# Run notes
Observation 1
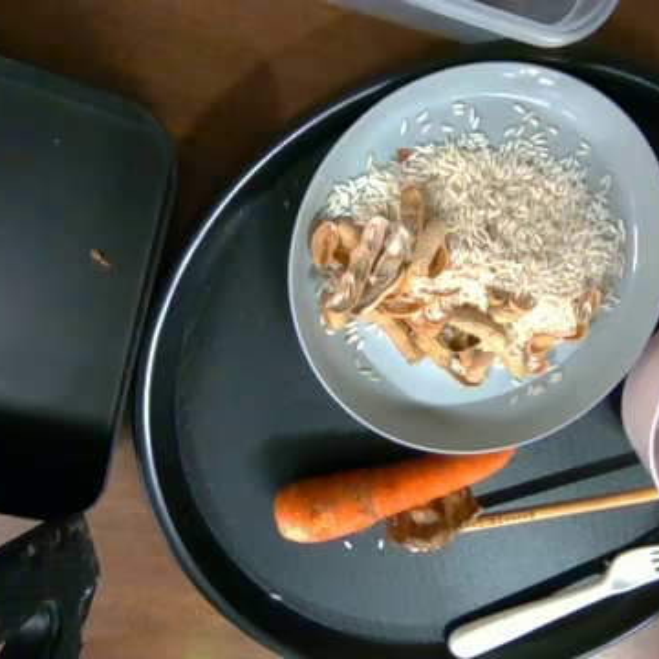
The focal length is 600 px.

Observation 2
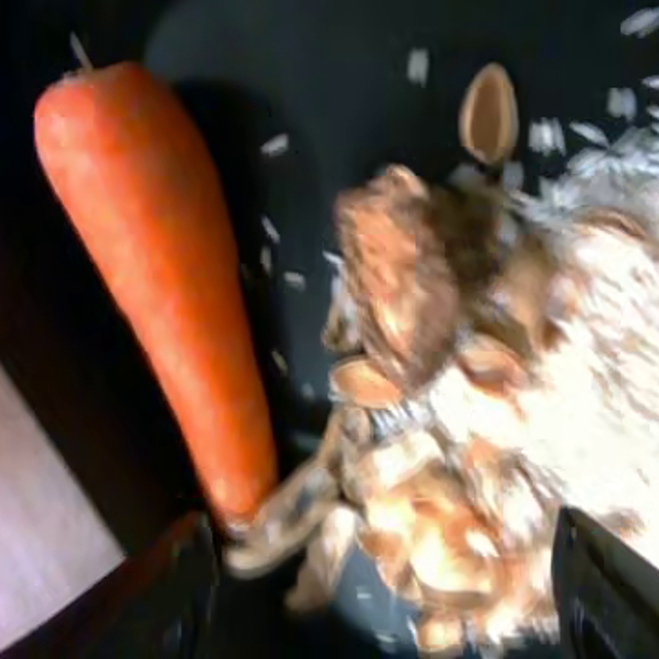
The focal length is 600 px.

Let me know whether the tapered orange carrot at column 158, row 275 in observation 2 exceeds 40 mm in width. No.
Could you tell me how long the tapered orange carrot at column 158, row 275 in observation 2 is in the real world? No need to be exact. The span of the tapered orange carrot at column 158, row 275 in observation 2 along its longest direction is 102 mm.
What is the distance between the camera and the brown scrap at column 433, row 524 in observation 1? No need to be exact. From the lens, the brown scrap at column 433, row 524 in observation 1 is about 320 mm away.
